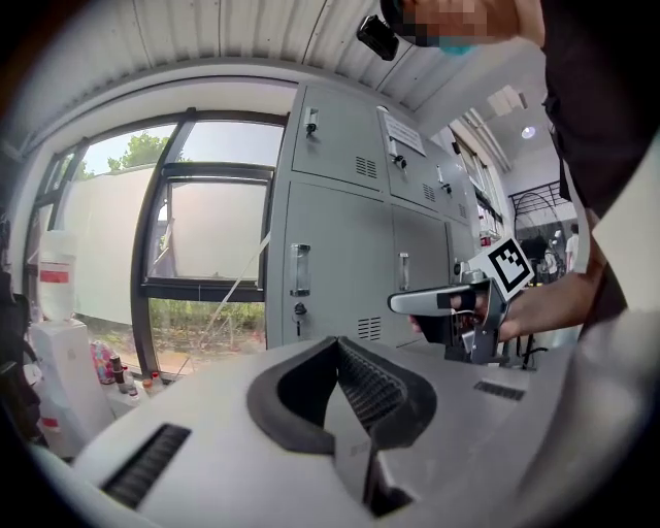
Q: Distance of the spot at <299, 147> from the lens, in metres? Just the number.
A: 0.350
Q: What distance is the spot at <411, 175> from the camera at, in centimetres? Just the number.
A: 48.8
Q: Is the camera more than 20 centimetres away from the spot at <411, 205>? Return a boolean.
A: true
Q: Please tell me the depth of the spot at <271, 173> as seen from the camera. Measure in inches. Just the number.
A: 42.0
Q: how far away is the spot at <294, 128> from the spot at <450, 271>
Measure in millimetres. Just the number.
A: 705
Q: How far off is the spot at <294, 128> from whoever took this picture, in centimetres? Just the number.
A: 34.9
